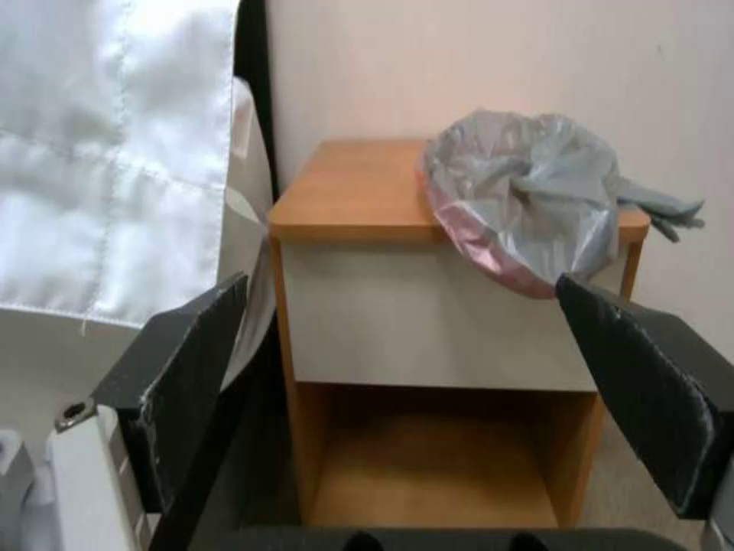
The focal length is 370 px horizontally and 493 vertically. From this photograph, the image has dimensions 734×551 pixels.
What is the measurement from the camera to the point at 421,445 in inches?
25.78

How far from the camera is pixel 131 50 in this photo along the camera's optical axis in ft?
0.434

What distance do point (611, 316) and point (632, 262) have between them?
34.7cm

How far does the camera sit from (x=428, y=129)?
0.675 meters

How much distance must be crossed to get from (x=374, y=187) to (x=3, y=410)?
373 mm

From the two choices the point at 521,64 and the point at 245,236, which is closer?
the point at 245,236

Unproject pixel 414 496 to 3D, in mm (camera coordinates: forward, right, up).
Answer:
(584, 71, -262)

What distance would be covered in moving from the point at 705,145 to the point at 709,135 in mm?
13

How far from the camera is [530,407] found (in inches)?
26.43

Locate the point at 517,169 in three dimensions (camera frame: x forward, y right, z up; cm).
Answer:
(39.3, 15.6, 8.3)

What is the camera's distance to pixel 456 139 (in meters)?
0.485

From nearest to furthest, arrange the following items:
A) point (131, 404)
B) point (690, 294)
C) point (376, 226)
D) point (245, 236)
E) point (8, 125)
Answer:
point (131, 404)
point (8, 125)
point (245, 236)
point (376, 226)
point (690, 294)

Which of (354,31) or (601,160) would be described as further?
(354,31)

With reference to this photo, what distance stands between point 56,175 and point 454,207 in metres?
0.262

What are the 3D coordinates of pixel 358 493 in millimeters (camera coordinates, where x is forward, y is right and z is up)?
(592, -16, -261)

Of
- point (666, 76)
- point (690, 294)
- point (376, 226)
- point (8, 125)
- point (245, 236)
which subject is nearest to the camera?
point (8, 125)

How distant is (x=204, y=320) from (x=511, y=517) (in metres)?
0.591

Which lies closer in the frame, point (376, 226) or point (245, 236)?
point (245, 236)

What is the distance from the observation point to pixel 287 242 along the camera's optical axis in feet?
1.322

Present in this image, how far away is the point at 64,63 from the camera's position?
128 millimetres

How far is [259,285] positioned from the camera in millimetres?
492

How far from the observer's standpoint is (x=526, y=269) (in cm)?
28.9

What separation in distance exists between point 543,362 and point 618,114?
0.422 m
